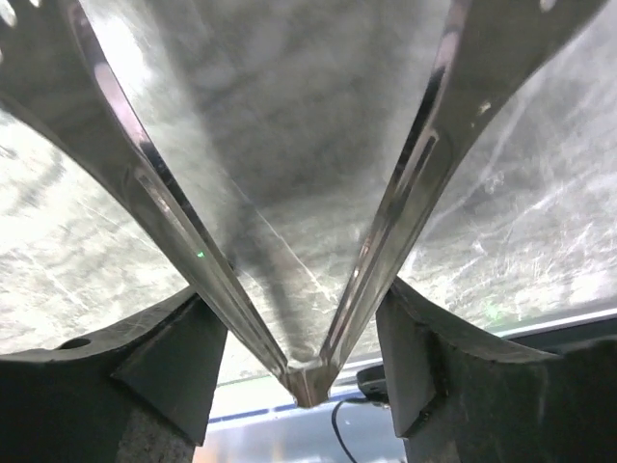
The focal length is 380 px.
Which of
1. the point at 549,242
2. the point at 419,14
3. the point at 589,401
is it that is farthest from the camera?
the point at 549,242

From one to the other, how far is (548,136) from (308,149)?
7.1 centimetres

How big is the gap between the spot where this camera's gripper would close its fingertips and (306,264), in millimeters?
6

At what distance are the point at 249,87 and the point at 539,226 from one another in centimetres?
12.1

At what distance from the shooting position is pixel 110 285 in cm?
15.1

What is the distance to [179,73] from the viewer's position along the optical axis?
3.42 inches

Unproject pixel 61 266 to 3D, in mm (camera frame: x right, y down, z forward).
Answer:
(-94, 14, 139)

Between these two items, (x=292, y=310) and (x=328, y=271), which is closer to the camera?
(x=328, y=271)

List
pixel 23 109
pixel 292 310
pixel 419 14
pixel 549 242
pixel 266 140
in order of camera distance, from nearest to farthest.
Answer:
pixel 23 109, pixel 419 14, pixel 266 140, pixel 549 242, pixel 292 310

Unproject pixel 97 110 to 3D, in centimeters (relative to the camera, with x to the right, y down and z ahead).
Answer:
(-3.8, -2.1, 6.5)

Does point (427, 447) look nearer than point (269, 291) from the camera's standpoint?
Yes

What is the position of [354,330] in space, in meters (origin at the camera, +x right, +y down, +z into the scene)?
(0.014, 0.036, 0.135)

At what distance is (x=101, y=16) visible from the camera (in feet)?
0.250

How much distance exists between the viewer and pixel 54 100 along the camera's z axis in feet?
0.199

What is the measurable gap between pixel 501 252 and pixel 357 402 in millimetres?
186

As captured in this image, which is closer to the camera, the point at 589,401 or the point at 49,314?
the point at 589,401

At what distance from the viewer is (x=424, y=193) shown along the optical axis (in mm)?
94

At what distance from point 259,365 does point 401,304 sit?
15.6 cm

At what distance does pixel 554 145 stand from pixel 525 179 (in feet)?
0.048

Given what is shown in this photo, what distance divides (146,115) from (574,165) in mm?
129

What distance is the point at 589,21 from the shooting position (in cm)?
8.5

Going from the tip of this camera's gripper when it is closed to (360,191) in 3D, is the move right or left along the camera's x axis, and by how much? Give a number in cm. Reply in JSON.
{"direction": "right", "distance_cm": 2.0}

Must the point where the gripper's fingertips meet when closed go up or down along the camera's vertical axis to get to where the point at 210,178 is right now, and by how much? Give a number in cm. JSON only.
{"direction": "up", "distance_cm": 3.4}

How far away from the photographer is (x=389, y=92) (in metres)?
0.095

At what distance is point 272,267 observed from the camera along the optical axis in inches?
5.96

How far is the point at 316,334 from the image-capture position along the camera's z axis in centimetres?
20.5

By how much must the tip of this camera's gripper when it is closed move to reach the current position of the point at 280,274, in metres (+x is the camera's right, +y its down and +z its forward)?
(-0.009, 0.000, 0.006)
